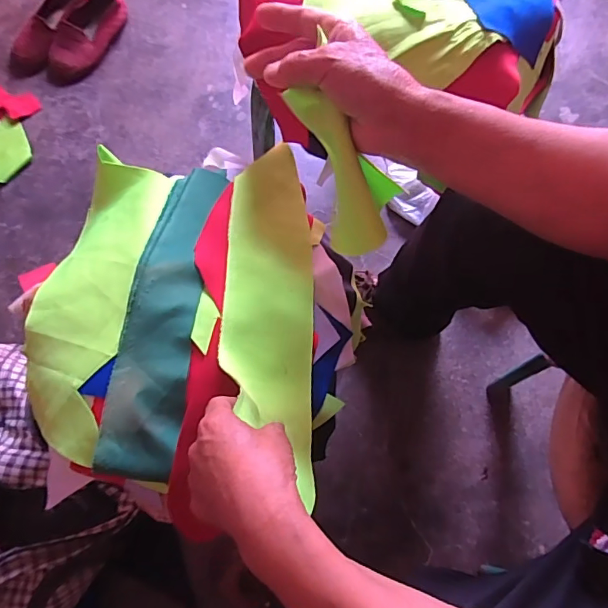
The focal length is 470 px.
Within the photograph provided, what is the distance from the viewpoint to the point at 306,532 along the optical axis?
0.844ft

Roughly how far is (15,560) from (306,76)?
0.62 metres

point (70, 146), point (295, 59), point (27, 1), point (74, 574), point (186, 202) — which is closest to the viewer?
point (295, 59)

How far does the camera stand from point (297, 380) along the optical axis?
0.43 m

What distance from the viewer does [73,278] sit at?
1.593 feet

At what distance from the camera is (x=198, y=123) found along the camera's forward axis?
0.95 metres

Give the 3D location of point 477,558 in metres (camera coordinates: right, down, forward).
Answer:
(0.253, 0.371, 0.655)

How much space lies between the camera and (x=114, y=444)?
420mm

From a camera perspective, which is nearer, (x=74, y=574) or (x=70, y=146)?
(x=74, y=574)

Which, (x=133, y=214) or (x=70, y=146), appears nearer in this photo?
(x=133, y=214)

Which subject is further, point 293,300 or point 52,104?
point 52,104

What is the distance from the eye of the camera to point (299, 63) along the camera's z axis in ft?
1.06

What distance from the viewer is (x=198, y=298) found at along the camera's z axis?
0.46 m

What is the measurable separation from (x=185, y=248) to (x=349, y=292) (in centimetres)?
17.4

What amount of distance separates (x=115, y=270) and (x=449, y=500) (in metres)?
0.57

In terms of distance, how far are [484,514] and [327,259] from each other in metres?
0.48

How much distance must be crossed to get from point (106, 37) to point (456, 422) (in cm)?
101.4

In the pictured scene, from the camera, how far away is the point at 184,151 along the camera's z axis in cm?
93.5

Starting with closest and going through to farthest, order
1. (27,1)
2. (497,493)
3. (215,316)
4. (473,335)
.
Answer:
(215,316)
(497,493)
(473,335)
(27,1)

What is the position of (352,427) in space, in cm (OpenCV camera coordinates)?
(7.6, 19.5, 72.5)

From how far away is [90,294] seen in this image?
46.9 cm

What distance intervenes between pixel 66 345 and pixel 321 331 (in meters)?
0.24

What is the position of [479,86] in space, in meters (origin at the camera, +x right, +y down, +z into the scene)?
(0.158, -0.195, 0.427)
